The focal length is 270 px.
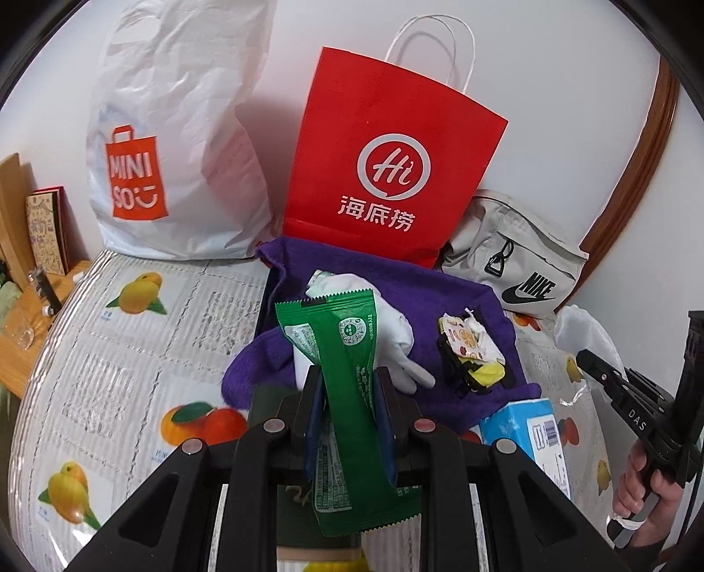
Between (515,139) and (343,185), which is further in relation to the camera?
(515,139)

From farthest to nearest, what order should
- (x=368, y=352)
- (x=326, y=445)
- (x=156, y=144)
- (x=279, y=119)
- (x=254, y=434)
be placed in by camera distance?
1. (x=279, y=119)
2. (x=156, y=144)
3. (x=368, y=352)
4. (x=326, y=445)
5. (x=254, y=434)

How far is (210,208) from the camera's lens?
0.236 meters

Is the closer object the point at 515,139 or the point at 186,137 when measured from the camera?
the point at 186,137

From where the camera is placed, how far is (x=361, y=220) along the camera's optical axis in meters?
0.332

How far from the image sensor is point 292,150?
1.168 feet

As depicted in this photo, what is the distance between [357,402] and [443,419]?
163mm

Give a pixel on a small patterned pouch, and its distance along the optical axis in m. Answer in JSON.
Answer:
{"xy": [469, 343], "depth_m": 0.297}

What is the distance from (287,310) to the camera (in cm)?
12.7

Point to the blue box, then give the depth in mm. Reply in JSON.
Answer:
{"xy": [533, 436], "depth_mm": 206}

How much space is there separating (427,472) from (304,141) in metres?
0.308

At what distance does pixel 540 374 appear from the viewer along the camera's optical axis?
0.364 m

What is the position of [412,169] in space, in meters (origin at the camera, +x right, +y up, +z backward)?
(0.074, 0.157, -0.279)

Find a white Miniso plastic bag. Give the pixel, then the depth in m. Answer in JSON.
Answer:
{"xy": [176, 145], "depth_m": 0.167}

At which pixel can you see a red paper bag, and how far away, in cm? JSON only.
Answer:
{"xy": [392, 163], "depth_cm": 27.5}

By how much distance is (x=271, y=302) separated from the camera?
263mm

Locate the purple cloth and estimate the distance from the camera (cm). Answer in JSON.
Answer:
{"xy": [396, 282], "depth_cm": 37.3}

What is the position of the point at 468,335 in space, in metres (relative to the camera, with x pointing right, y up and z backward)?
(0.150, -0.037, -0.314)

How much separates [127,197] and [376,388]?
289 millimetres

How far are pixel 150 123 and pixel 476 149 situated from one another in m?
0.341

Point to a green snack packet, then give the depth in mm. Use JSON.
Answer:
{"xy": [348, 387], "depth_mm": 111}

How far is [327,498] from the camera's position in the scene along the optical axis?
8.4 cm

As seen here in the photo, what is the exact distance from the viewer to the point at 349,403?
0.106 m
